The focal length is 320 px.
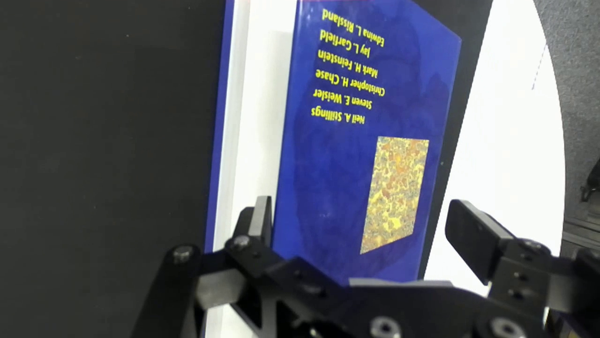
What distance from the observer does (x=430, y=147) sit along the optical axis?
0.248 metres

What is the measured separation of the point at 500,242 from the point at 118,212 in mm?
190

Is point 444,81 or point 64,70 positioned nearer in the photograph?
point 64,70

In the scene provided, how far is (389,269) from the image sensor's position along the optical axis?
0.239 metres

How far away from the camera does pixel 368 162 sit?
0.200 metres

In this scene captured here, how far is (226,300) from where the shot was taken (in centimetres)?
11.0

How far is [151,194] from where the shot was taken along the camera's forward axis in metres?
0.192

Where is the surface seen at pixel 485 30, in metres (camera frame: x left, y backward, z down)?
(-0.184, -0.311, -0.134)

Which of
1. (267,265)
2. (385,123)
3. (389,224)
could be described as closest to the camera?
(267,265)

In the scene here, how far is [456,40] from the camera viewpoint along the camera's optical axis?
24.3cm

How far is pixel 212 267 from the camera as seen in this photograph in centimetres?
10.8

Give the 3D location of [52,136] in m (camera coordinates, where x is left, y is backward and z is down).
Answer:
(0.124, -0.163, -0.016)

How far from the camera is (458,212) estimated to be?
5.86 inches

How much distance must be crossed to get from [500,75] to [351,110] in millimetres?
250

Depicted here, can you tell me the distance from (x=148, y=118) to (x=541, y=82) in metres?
0.431

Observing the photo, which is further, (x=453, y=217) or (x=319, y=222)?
(x=319, y=222)

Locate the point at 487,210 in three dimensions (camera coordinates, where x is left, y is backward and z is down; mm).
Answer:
(-228, -380, 49)

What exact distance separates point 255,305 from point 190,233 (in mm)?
118

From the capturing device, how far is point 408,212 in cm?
24.3

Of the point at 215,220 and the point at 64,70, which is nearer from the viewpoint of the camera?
the point at 64,70

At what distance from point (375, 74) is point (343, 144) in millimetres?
46

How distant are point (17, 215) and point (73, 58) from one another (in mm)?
84

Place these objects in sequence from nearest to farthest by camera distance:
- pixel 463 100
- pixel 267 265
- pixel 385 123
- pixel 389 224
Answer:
pixel 267 265 < pixel 385 123 < pixel 389 224 < pixel 463 100
